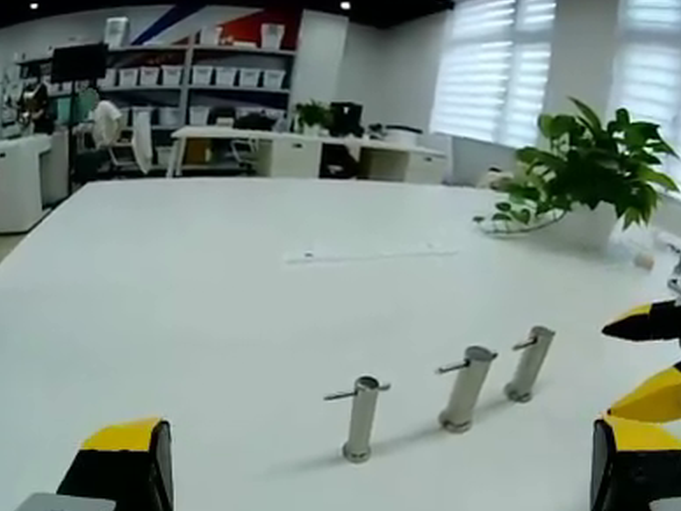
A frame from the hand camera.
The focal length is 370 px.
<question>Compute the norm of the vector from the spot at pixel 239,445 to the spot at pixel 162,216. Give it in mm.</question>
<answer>534 millimeters</answer>
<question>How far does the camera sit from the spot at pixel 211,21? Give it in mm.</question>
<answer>4416 millimeters</answer>
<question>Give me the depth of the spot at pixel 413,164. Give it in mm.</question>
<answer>3231 millimeters</answer>
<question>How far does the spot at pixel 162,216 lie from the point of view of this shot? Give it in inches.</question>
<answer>25.0 inches</answer>
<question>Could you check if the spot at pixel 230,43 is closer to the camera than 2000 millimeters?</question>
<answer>no</answer>
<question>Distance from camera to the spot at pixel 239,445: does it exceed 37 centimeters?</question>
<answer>no</answer>
